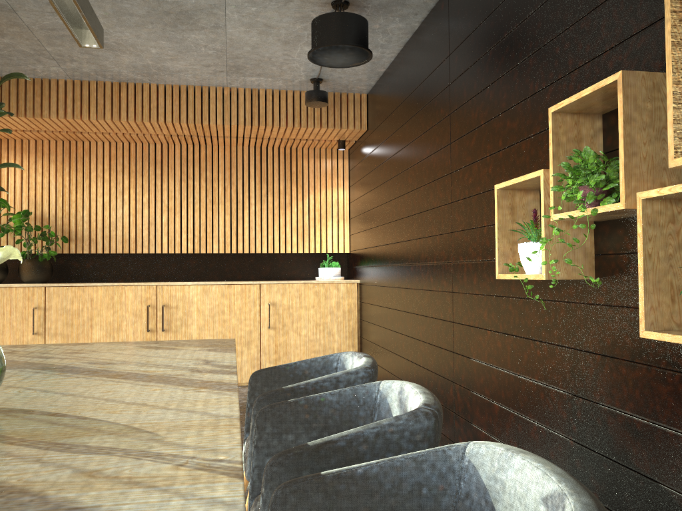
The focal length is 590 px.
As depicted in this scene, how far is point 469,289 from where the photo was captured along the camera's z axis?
402 centimetres

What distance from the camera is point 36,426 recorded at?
5.66 feet

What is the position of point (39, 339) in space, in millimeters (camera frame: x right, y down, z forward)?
(-3457, 967, 6776)

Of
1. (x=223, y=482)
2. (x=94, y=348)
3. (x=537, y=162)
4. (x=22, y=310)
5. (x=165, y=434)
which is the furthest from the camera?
(x=22, y=310)

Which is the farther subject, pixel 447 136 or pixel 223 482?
pixel 447 136

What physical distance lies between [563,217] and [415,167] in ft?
9.24

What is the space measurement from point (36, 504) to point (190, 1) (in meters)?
4.29

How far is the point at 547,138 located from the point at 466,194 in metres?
1.07

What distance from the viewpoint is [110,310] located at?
6927mm

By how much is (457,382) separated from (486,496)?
2.86 m

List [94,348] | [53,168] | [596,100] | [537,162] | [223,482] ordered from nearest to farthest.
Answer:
[223,482] → [596,100] → [537,162] → [94,348] → [53,168]

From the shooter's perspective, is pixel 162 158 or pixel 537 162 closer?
pixel 537 162

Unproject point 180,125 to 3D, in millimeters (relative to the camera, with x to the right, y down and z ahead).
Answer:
(-1845, -1494, 6776)

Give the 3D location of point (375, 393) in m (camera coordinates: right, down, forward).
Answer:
(0.14, 0.56, 2.41)

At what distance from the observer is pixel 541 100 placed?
3.09 meters

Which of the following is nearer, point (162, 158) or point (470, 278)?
point (470, 278)

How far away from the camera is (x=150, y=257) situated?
7798 mm

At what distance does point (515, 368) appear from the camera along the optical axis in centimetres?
338

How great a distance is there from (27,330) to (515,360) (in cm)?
569

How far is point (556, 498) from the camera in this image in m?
1.18

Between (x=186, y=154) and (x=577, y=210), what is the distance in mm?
6302

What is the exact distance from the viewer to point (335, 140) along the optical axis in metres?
7.64

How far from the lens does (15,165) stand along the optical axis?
4955 mm
